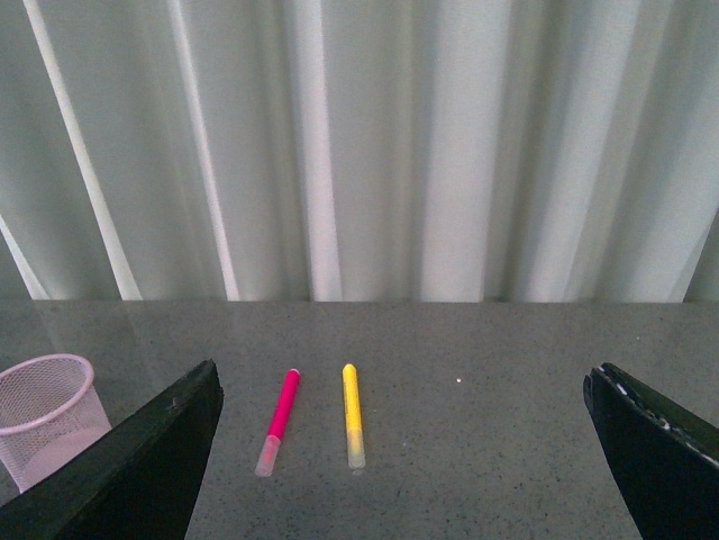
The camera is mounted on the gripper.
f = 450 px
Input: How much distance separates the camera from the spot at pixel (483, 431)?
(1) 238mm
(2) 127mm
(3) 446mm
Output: (3) 446mm
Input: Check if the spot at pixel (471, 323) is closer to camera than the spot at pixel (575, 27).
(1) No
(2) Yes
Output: (1) No
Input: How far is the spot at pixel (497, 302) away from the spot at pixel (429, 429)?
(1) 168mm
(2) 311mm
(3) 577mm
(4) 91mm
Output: (2) 311mm
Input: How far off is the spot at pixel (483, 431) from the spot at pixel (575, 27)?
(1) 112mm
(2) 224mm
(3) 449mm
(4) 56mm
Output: (3) 449mm
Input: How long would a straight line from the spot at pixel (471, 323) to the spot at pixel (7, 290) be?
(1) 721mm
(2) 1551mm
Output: (1) 721mm
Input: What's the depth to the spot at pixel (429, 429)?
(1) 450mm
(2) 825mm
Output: (1) 450mm
